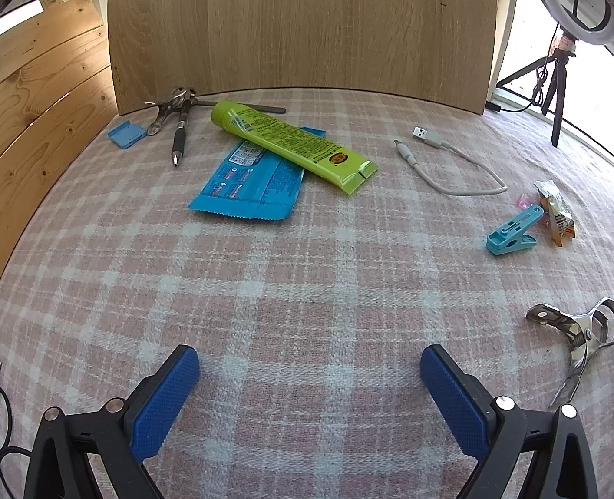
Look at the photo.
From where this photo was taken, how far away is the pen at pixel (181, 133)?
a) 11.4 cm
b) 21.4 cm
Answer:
b
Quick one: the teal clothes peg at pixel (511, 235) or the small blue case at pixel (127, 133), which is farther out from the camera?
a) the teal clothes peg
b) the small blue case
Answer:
b
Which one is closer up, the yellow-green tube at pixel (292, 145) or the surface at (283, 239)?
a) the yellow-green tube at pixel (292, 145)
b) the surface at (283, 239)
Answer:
b
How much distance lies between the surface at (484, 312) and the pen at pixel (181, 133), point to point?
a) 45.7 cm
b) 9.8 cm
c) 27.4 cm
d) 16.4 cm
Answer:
c
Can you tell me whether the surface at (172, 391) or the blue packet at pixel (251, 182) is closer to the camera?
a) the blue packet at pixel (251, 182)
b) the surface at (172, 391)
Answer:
b
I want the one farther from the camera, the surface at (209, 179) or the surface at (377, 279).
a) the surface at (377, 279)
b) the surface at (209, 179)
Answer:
b
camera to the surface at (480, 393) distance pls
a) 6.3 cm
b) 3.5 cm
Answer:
a
